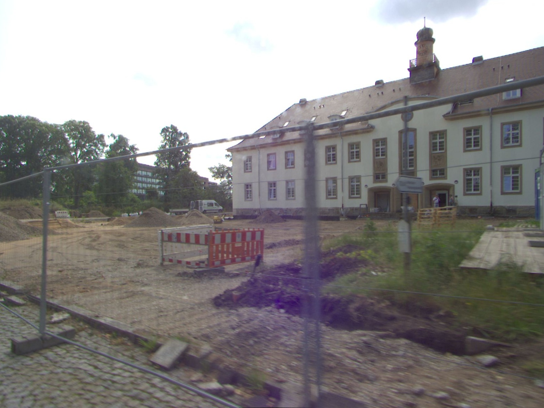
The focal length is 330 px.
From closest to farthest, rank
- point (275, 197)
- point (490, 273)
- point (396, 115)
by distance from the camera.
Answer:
1. point (396, 115)
2. point (490, 273)
3. point (275, 197)

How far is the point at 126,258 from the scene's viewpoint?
12230 mm

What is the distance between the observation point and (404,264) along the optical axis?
6.09m

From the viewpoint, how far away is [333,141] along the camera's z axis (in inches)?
1579

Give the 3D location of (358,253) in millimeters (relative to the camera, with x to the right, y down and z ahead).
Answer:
(1970, 1096, 7602)

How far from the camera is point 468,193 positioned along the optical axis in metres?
31.6

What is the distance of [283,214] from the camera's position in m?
44.3

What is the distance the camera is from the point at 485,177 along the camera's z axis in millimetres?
30866

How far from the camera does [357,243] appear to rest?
933 centimetres

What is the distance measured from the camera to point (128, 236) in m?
21.8

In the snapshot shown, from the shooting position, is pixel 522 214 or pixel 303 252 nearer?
pixel 303 252

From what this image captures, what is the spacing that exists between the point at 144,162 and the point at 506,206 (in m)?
34.9

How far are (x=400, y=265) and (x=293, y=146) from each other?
38.2 meters

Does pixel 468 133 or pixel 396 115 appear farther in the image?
pixel 468 133

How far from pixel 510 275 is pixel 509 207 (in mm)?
31280

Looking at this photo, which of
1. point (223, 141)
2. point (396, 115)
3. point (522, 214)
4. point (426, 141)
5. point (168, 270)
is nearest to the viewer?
point (396, 115)

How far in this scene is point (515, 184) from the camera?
2966 cm

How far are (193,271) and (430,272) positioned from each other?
5.89 metres

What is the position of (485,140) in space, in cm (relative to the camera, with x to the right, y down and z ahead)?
(1963, -561, 3089)

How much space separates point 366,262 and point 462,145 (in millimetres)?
30673

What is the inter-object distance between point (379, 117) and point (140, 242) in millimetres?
18530

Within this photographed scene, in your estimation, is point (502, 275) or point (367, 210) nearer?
point (502, 275)

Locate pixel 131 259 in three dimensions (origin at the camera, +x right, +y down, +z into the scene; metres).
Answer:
(-5.16, 1.95, 12.18)
